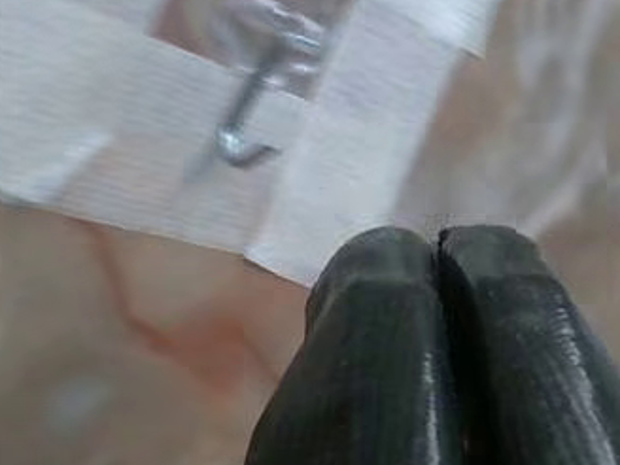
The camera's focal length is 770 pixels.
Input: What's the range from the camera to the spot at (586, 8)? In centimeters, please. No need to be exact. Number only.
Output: 17
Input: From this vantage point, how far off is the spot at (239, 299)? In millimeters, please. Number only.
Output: 156
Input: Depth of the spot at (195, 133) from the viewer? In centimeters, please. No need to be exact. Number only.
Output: 13
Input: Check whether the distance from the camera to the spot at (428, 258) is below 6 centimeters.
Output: no
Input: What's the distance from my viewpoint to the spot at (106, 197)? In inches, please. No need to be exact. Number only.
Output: 5
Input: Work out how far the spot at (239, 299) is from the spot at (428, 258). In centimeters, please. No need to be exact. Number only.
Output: 7
